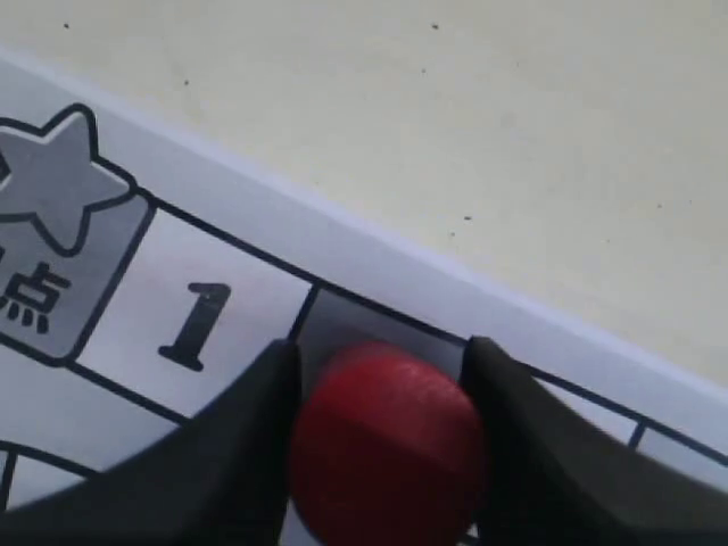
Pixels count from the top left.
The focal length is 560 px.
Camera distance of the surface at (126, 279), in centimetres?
Approx. 14.6 cm.
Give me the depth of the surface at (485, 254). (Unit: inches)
Approx. 6.0 in.
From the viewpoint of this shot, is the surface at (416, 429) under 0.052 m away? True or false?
False.
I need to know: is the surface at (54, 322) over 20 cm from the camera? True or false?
False.
